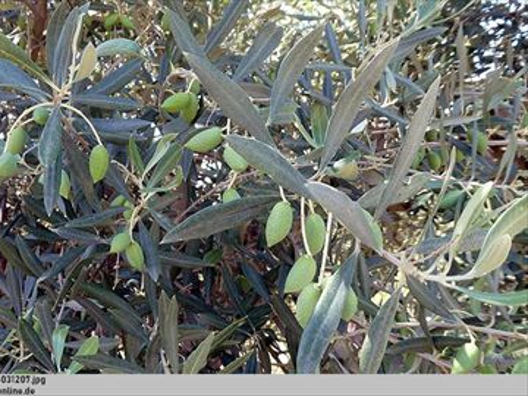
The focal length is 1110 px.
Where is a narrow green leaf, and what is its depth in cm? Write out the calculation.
Pixel: (409, 147)
Opposite edges: (377, 217), (439, 78)
Size in the image = √((439 − 377)² + (217 − 78)²) = 152 px
Actual size ≈ 6.1 cm
Distance = focal length × actual size / size in the image = 1110 × 6.1 / 152 = 44.5 cm
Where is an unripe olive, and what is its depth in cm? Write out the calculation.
Pixel: (279, 223)
Opposite edges: (270, 247), (286, 201)
Size in the image = √((286 − 270)² + (247 − 201)²) = 49 px
Actual size ≈ 2.0 cm
Distance = focal length × actual size / size in the image = 1110 × 2.0 / 49 = 45.3 cm
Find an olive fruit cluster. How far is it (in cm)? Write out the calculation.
Pixel: (314, 298)
Opposite edges: (297, 302), (358, 302)
Size in the image = 358 − 297 = 61 px
Actual size ≈ 2.5 cm
Distance = focal length × actual size / size in the image = 1110 × 2.5 / 61 = 45.5 cm
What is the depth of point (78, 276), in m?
0.61
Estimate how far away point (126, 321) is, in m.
0.61
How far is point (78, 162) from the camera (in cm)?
55.8
